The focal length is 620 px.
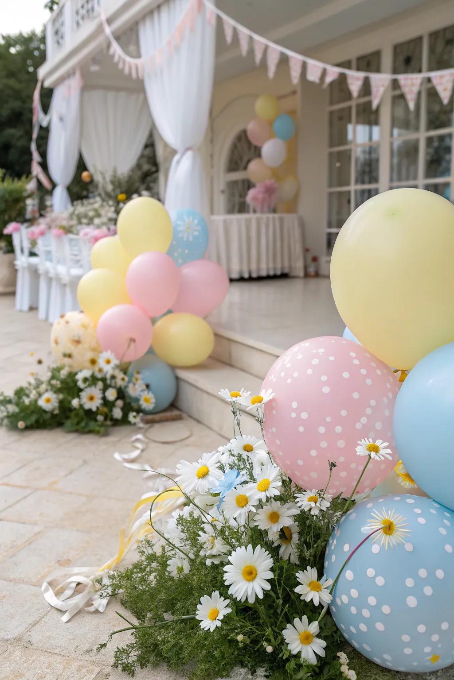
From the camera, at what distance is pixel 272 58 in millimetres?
4086

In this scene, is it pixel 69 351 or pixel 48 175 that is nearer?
pixel 69 351

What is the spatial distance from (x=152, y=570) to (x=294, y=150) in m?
6.70

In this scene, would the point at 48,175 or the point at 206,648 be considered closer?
the point at 206,648

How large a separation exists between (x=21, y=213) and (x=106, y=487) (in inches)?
257

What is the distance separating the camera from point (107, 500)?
2.55 m

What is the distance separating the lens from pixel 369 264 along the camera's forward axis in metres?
1.44

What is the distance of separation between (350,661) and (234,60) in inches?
272

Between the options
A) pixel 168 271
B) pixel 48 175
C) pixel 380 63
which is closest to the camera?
pixel 168 271

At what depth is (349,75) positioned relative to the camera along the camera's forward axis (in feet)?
12.5

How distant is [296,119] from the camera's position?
752 cm

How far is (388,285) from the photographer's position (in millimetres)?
1418

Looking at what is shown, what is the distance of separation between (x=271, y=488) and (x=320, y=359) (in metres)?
0.34

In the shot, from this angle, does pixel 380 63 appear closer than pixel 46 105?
Yes

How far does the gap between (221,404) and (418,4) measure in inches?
164

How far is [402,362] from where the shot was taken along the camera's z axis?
4.98ft

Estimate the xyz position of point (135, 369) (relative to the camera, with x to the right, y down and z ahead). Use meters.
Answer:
(-0.54, 0.17, 3.66)

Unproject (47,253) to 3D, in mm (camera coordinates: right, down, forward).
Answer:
(-1884, -906, 6496)

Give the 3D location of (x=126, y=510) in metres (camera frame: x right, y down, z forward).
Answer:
(-0.40, 0.68, 2.45)

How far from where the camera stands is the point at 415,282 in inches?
54.8

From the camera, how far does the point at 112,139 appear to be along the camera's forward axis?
8203mm

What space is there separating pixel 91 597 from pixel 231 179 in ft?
24.6

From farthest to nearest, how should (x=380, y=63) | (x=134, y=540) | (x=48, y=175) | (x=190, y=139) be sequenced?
(x=48, y=175) > (x=380, y=63) > (x=190, y=139) > (x=134, y=540)
